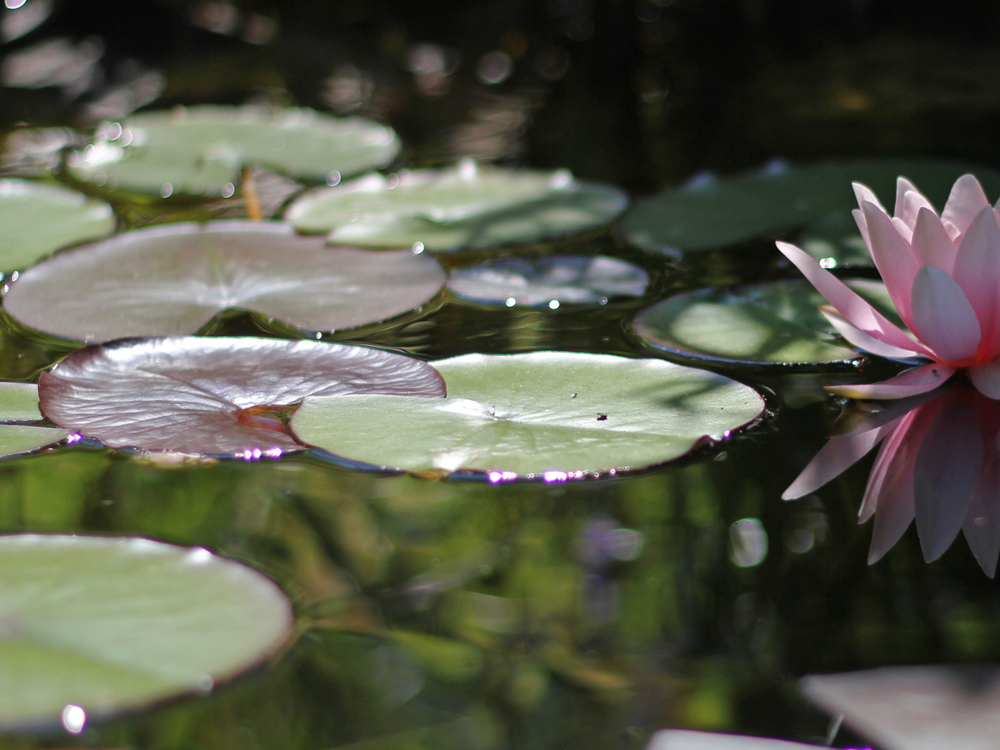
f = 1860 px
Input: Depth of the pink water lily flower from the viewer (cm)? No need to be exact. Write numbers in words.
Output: fifty-five centimetres
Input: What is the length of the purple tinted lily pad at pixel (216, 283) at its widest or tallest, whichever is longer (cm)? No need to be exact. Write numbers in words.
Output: fifteen centimetres
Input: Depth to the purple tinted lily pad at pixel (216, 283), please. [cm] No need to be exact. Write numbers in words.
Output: sixty-five centimetres
